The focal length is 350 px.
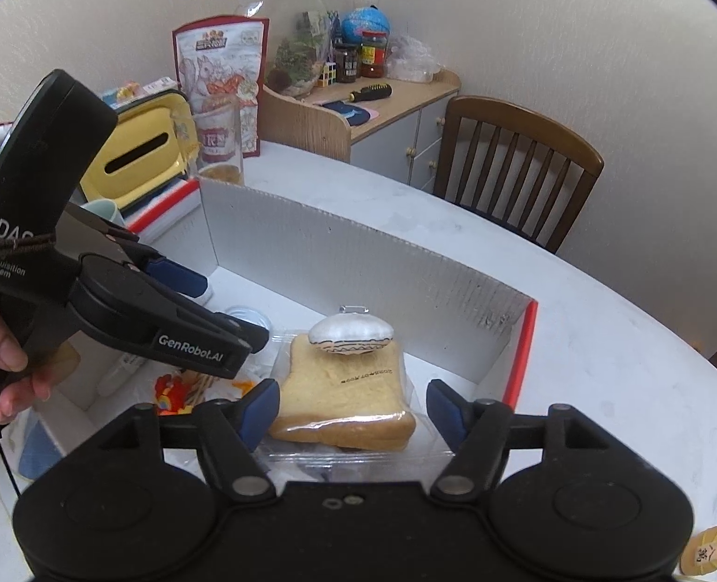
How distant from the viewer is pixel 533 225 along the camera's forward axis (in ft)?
3.092

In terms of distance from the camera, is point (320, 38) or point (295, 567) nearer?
point (295, 567)

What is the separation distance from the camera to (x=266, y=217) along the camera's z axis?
26.0cm

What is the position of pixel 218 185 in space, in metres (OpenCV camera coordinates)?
(-0.114, -0.088, 0.259)

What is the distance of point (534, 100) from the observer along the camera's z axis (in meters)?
0.767

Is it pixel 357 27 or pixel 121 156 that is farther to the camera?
pixel 357 27

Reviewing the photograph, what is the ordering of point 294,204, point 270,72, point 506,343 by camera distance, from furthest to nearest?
point 270,72 > point 294,204 > point 506,343

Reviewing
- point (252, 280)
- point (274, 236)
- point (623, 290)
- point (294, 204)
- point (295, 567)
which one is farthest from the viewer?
point (623, 290)

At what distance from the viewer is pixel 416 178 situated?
34.16 inches

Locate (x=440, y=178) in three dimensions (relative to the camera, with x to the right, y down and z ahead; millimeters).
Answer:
(247, -340, 989)

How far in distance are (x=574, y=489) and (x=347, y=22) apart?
3.431 feet

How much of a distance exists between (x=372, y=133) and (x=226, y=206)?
365 millimetres

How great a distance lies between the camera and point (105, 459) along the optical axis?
52 millimetres

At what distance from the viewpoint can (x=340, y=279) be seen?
0.265m

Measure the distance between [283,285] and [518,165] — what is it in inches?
33.89

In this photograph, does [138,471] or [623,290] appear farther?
[623,290]

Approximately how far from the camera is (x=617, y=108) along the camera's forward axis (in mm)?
633

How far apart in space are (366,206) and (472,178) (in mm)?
685

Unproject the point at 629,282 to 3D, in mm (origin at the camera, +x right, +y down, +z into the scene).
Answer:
(900, -40, 897)

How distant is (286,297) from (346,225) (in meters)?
0.116

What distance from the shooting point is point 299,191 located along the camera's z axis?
441mm

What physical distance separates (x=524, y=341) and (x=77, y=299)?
207mm

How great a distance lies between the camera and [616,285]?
0.934 metres
